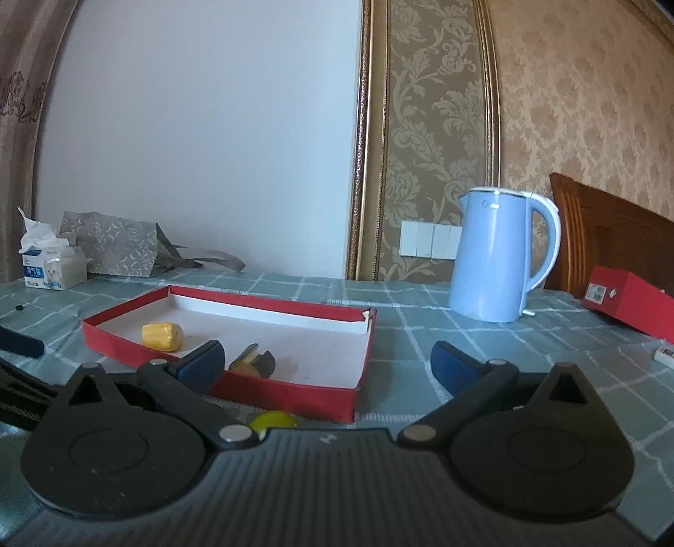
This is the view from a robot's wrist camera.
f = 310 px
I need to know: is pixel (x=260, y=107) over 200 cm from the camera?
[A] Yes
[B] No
B
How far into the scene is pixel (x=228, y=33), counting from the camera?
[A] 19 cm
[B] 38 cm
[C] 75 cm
C
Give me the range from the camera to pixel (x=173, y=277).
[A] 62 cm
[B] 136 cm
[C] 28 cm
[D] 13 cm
A
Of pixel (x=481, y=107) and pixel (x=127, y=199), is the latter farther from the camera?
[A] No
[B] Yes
B
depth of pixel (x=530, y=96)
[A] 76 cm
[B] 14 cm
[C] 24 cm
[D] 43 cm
A
